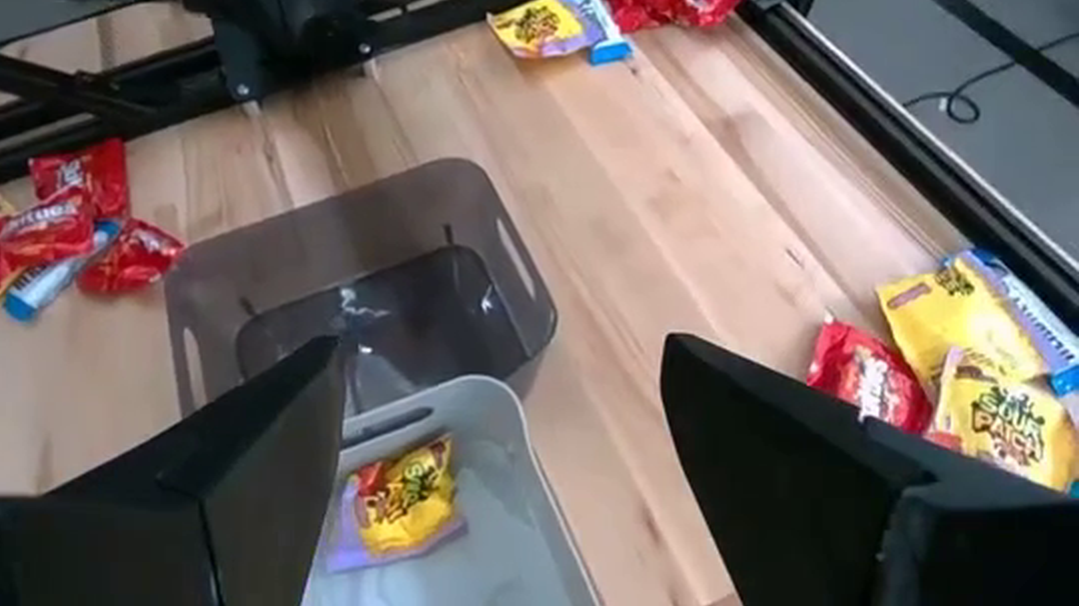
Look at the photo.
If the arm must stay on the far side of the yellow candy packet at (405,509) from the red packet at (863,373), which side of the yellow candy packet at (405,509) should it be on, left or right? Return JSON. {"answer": "left"}
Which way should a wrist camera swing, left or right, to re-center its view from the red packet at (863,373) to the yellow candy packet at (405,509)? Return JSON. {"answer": "left"}
